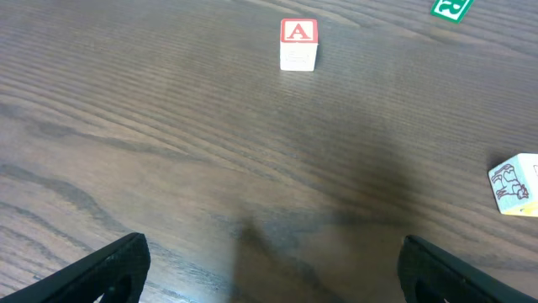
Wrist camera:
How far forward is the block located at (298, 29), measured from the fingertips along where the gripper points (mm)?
173

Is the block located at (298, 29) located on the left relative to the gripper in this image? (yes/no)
No

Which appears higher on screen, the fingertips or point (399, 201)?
Point (399, 201)

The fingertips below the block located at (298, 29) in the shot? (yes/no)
Yes

